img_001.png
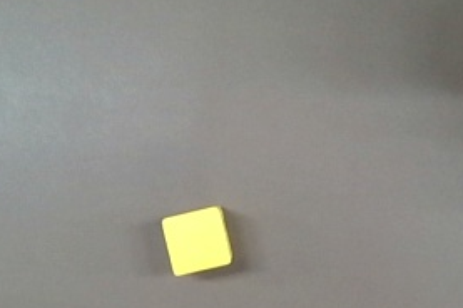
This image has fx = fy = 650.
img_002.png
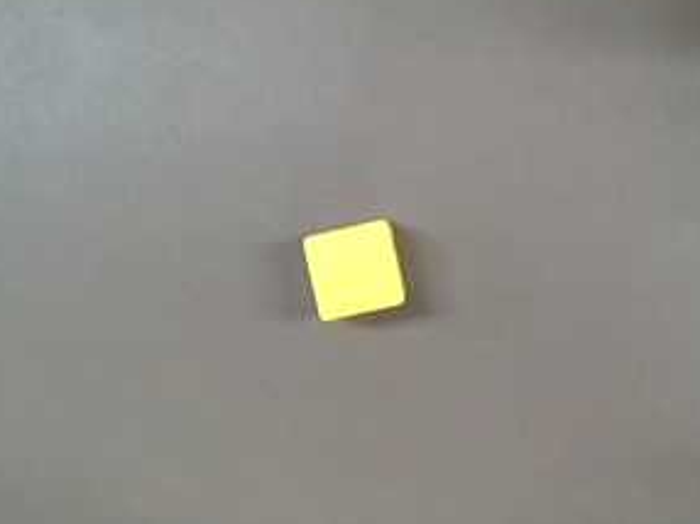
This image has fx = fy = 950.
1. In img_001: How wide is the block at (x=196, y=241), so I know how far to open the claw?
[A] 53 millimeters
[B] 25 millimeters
[A] 53 millimeters
